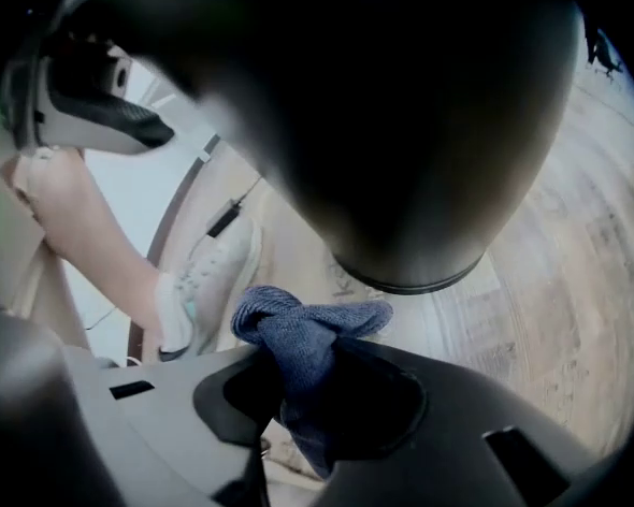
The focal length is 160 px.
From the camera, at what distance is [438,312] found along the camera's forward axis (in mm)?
146

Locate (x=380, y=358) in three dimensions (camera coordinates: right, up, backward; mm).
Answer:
(29, -46, -62)

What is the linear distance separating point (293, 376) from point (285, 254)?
220 mm

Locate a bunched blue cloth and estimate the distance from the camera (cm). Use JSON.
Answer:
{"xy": [303, 339], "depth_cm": 7.1}

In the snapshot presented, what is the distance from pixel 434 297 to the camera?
0.508 feet

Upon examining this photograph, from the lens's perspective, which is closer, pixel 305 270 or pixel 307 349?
pixel 307 349

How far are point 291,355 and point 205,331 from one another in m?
0.205

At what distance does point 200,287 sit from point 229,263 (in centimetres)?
6.2

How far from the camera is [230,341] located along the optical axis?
235 mm

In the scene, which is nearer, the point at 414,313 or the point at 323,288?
the point at 414,313

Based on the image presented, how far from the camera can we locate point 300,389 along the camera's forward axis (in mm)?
71

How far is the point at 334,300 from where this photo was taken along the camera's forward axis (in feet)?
0.675

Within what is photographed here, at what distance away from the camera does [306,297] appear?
226mm

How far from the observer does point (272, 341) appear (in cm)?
7.0

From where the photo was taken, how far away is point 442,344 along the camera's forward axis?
0.433ft

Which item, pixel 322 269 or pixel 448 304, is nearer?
pixel 448 304

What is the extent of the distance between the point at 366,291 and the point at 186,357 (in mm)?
271

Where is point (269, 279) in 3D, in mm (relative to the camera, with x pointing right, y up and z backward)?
(-82, -45, -271)

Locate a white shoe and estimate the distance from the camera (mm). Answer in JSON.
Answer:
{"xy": [202, 283], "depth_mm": 209}
